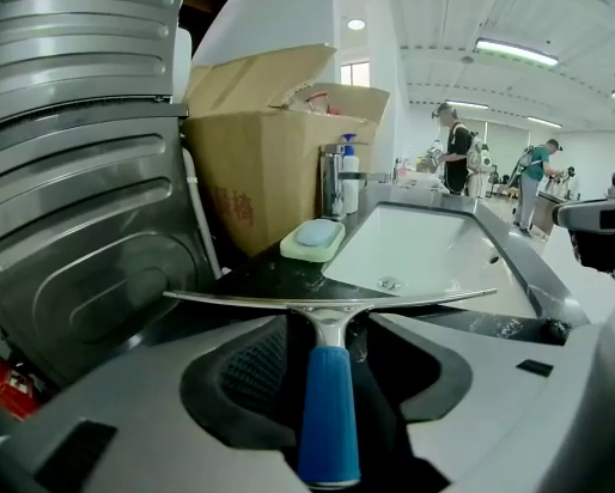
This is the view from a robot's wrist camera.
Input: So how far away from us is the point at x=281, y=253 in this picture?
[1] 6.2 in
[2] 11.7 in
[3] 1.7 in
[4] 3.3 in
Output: [2] 11.7 in
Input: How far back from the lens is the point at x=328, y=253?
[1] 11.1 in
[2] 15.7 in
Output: [1] 11.1 in
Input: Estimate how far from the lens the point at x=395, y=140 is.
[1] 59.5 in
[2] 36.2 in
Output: [1] 59.5 in
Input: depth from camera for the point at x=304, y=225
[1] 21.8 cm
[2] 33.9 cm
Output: [2] 33.9 cm
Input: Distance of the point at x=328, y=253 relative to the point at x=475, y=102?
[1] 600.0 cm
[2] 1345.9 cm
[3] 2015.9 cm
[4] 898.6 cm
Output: [1] 600.0 cm
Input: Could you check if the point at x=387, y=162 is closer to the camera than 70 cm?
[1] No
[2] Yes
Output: [1] No
